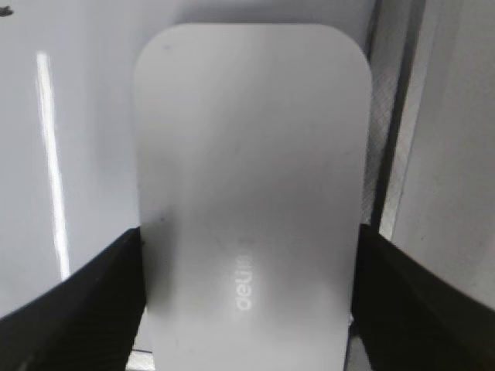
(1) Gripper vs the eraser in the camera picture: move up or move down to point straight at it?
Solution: Up.
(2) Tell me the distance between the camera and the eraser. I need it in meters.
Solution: 0.100 m.
